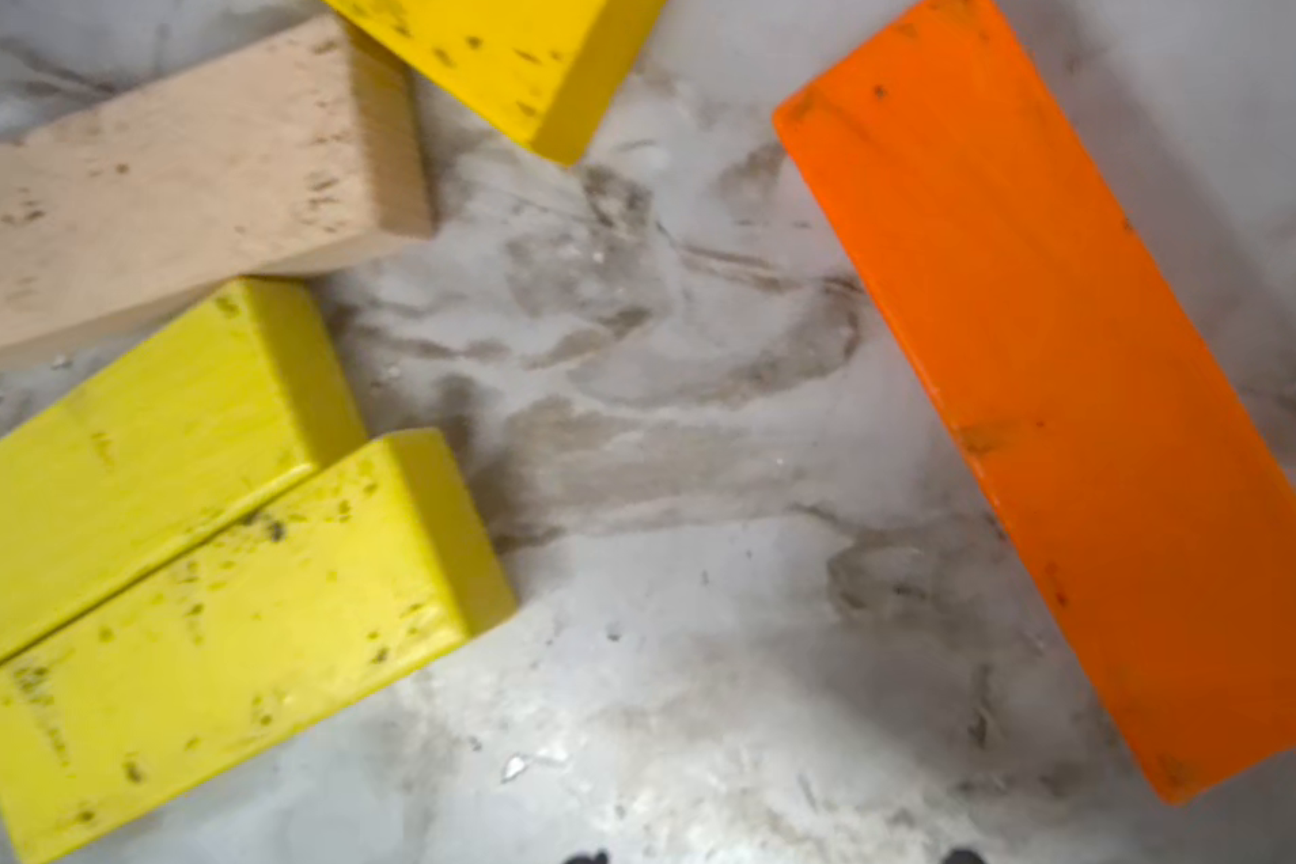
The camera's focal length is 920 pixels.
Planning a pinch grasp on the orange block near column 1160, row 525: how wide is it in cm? roughly 2.8 centimetres
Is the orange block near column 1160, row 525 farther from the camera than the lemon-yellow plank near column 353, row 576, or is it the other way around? the lemon-yellow plank
